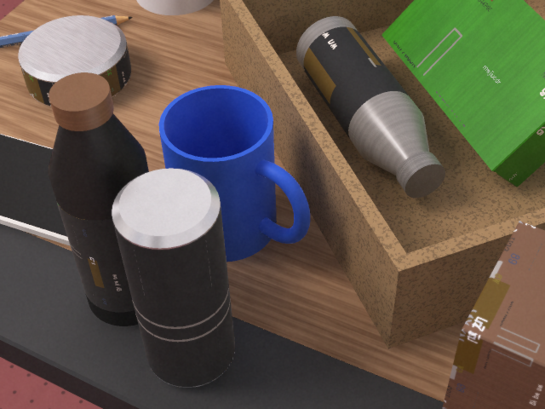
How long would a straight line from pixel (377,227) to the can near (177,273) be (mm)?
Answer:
As the crow flies, pixel (377,227) to the can near (177,273) is 124 millimetres.
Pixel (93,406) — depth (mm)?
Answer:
The range from the camera to pixel (93,406) is 1331 millimetres.
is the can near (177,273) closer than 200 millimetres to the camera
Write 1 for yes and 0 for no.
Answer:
0
